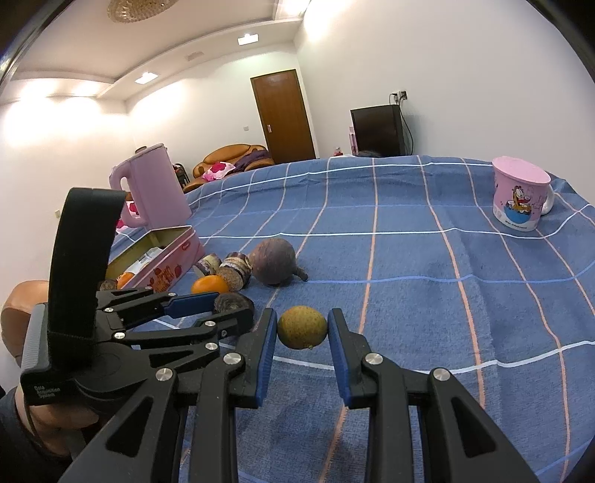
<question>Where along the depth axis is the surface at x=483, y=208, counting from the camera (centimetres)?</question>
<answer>27.3 centimetres</answer>
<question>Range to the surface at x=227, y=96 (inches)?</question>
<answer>132.2 inches</answer>
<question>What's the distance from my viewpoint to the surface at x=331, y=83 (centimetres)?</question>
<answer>234.0 centimetres</answer>
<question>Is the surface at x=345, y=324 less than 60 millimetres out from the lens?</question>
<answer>no</answer>
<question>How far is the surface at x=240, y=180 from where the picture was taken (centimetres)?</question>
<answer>50.2 centimetres</answer>
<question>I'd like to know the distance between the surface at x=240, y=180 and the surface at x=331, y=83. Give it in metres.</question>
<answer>2.820 metres</answer>
